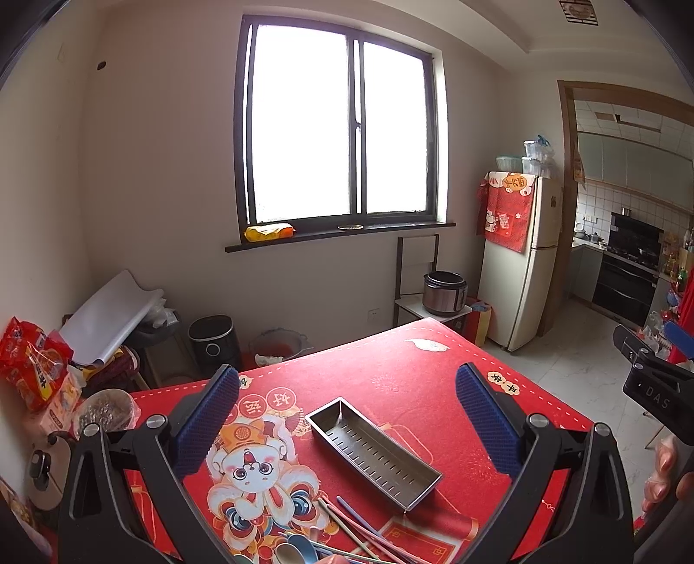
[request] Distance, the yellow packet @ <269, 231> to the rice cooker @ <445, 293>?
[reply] Roughly 1.02 meters.
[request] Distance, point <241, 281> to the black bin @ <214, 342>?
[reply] Roughly 0.35 meters.
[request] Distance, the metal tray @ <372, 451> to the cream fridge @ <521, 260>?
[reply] Roughly 1.72 meters.
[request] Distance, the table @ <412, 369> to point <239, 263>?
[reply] Roughly 0.97 meters.
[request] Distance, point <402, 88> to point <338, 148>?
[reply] Roughly 0.72 meters.
